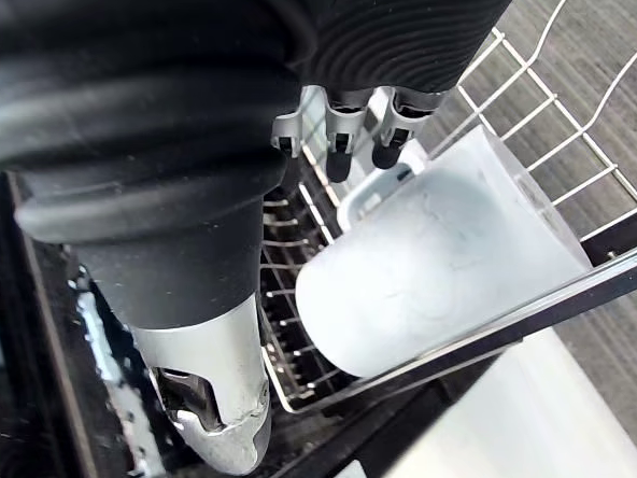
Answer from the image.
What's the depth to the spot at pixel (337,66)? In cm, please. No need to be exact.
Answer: 8 cm
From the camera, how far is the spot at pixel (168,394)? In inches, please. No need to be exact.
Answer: 3 in
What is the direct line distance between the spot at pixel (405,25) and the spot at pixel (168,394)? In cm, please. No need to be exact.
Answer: 9 cm
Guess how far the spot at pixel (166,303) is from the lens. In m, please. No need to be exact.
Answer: 0.06 m
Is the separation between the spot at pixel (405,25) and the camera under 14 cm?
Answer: Yes
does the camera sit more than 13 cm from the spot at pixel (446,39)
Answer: No
